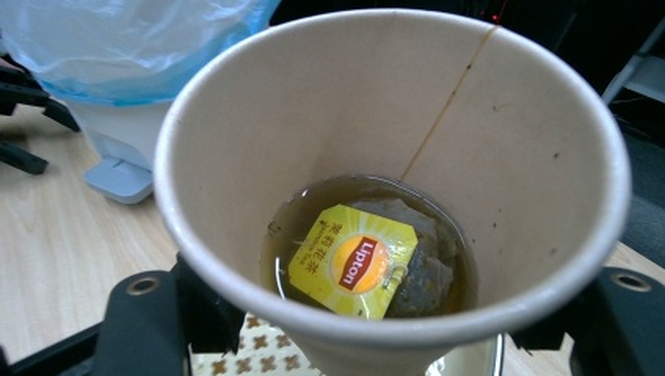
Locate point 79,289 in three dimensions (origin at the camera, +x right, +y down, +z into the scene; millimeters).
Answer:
(-211, 85, 283)

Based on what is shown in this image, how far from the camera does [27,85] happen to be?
1.282 feet

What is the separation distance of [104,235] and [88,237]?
13mm

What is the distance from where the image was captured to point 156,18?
222 mm

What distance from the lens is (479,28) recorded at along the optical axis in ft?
0.281

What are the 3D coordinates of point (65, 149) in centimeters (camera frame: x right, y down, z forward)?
(-31.6, -4.5, 40.0)

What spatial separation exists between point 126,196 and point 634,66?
1925 mm

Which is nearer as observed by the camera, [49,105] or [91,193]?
[91,193]

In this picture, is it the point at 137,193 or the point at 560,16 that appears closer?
the point at 137,193

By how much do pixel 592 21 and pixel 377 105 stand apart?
192.3 cm

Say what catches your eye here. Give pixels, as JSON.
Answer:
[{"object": "cup", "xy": [392, 168]}, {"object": "tea bag", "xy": [424, 271]}, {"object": "yellow tag", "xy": [353, 260]}]

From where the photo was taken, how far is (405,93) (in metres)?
0.108

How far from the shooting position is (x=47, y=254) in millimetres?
303

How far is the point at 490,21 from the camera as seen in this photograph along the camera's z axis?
1866 mm

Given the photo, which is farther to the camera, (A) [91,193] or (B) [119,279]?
(A) [91,193]

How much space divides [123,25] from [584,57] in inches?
80.25

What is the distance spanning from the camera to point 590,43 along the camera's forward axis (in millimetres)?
1583

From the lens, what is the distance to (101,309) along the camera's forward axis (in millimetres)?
272
